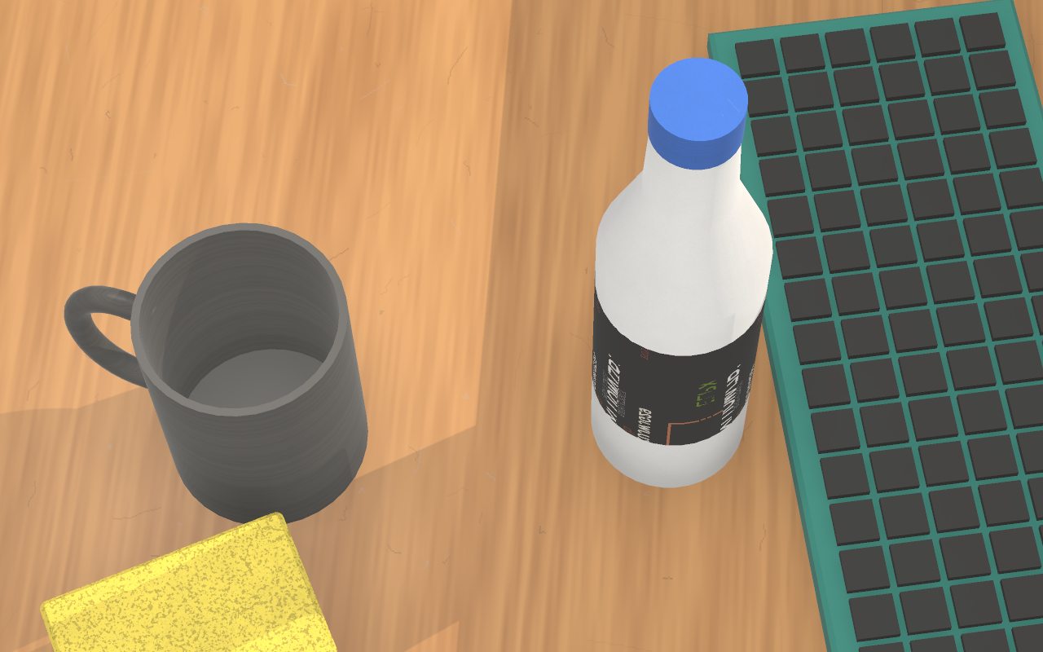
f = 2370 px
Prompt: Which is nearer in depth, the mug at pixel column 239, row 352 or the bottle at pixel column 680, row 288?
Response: the bottle

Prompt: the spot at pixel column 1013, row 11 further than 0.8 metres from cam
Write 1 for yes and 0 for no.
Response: 1

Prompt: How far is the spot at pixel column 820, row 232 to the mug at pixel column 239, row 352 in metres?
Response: 0.236 metres

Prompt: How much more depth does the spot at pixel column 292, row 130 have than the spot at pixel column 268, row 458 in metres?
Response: 0.136 metres

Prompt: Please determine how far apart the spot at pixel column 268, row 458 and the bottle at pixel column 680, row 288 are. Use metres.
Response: 0.172 metres

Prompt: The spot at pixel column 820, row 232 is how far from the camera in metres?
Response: 0.946 metres

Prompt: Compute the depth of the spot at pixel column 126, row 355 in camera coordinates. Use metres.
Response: 0.907 metres

